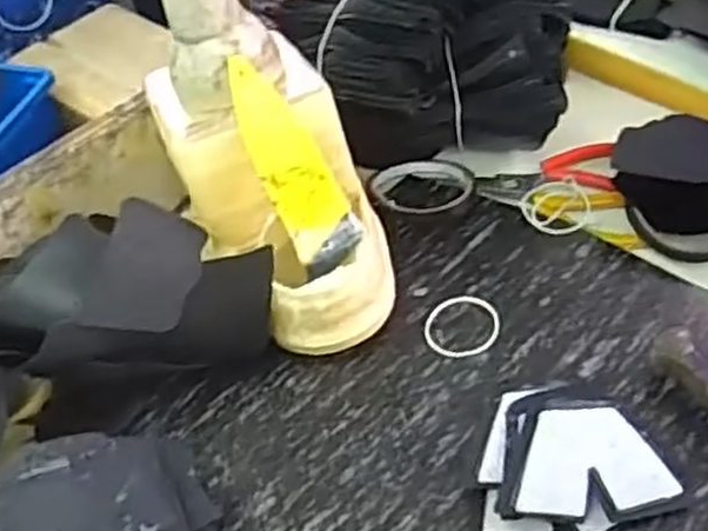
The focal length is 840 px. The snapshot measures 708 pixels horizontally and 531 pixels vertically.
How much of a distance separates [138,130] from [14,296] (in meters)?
0.162

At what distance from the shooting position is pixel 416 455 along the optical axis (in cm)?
47.1

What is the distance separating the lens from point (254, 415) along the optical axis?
1.661ft

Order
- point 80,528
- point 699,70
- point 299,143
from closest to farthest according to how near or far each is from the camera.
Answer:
1. point 80,528
2. point 299,143
3. point 699,70

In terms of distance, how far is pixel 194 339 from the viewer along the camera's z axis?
50.0 cm

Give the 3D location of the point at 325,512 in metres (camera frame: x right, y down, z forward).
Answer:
(-0.015, 0.131, 0.458)

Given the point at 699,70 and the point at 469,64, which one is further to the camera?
the point at 699,70

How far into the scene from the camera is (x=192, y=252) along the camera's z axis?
521 mm

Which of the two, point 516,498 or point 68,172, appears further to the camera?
point 68,172

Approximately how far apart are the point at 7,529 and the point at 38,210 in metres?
0.227

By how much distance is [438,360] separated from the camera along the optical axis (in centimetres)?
51.2

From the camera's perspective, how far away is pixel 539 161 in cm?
63.2

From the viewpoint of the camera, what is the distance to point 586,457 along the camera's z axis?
0.438m

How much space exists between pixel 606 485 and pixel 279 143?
0.871 ft

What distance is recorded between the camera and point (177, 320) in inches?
19.38

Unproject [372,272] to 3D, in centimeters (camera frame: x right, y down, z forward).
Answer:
(1.1, 0.4, 51.6)

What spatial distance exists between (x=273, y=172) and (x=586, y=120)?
28.4cm

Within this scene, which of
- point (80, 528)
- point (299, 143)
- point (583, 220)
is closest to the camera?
point (80, 528)

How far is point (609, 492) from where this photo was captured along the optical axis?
1.400 feet

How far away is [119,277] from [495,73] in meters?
0.282

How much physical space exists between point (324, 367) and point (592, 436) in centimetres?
16.6

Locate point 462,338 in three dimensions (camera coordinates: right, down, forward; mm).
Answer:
(67, 45, 520)

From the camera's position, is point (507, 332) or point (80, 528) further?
point (507, 332)
